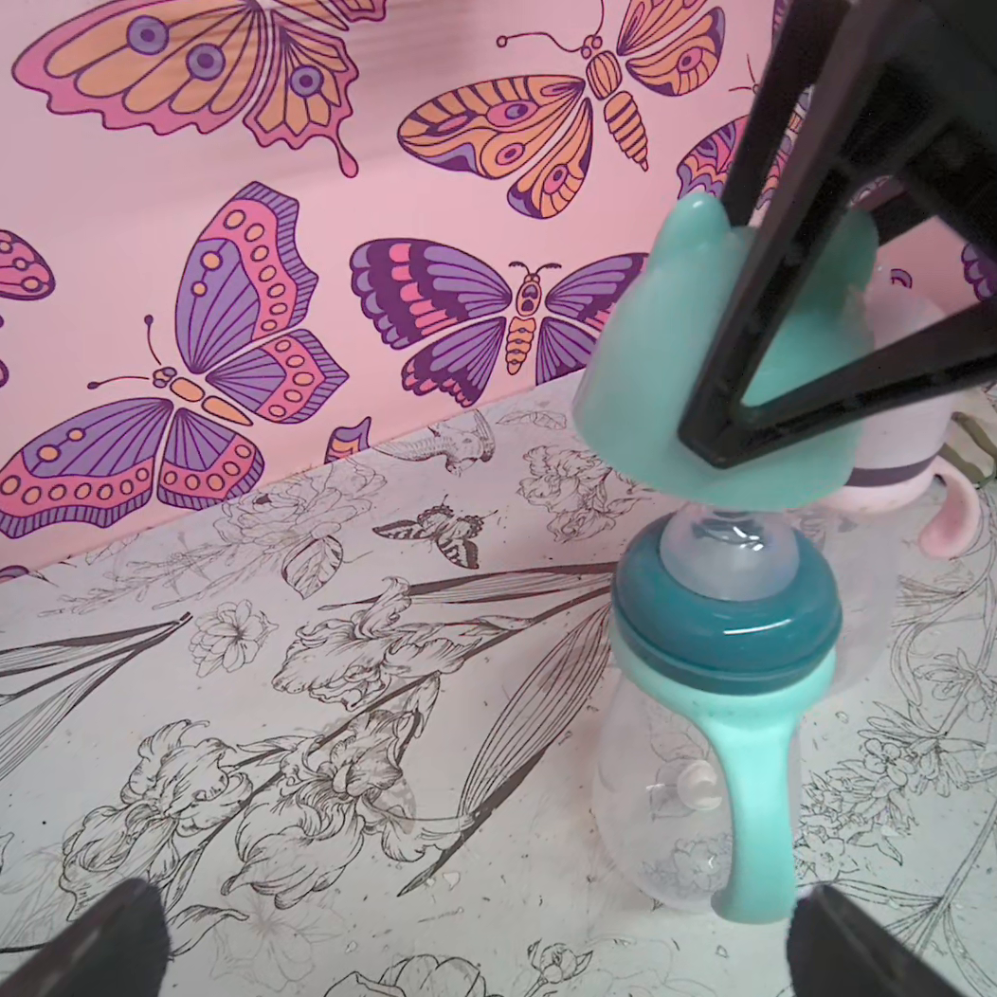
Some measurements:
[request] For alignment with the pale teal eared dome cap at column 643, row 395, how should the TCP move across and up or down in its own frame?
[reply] right 4.0 centimeters, up 5.0 centimeters
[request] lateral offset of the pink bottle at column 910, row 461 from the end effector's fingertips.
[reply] right 16.6 centimeters
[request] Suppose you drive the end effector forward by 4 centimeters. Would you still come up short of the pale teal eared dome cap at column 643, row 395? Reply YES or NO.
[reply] YES
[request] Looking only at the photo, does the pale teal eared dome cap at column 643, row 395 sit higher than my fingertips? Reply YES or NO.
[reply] YES
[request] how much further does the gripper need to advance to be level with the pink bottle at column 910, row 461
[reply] ~17.2 centimeters
